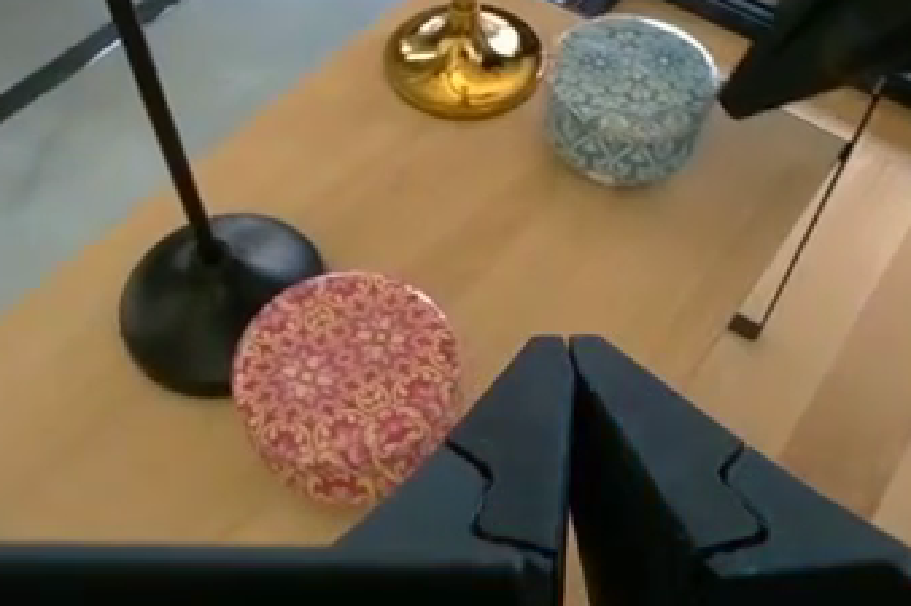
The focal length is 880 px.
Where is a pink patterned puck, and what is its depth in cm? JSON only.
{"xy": [349, 351], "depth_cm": 23.7}
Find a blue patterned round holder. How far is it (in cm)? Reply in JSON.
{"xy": [629, 74], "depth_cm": 31.1}
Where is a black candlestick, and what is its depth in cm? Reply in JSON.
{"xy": [235, 257], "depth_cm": 27.5}
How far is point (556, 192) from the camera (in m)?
0.323
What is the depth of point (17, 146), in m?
1.634
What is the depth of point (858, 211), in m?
0.508
